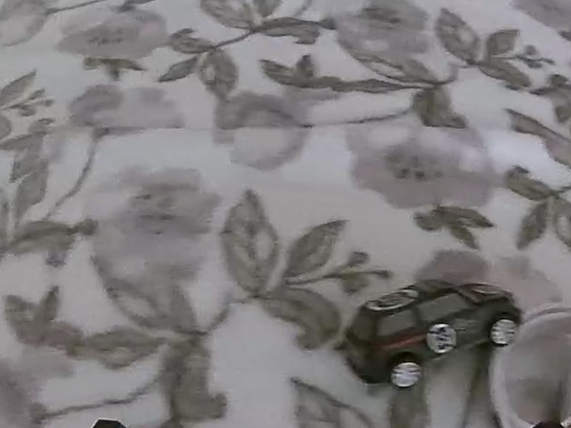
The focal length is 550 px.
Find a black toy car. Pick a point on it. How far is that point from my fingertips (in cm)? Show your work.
Where the fingertips would meet: at (323, 423), depth ~ 13.1 cm
Black toy car: at (434, 316), depth ~ 20.1 cm
Ahead = object depth - fingertip depth = 20.1 - 13.1 = 7.0 cm
Right of the fingertips ~ 4.1 cm
Down from the fingertips ~ -2.1 cm
Total distance = sqrt(ahead**2 + right**2 + down**2) = sqrt(7.0**2 + 4.1**2 + (-2.1)**2) = 8.4 cm
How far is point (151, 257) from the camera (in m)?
0.24
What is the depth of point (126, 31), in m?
0.30
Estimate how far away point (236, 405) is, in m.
0.22
